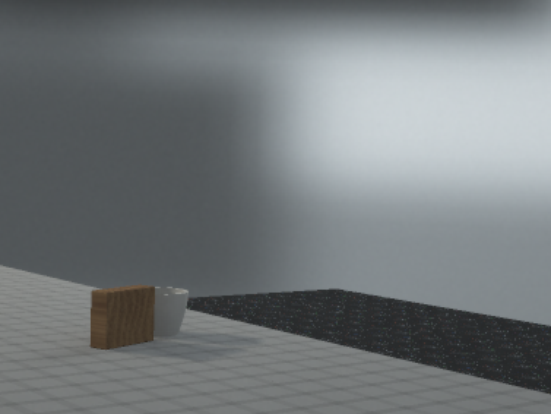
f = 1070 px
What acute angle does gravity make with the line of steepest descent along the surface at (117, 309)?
Around 0°.
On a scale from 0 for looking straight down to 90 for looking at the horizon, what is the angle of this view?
Around 87°.
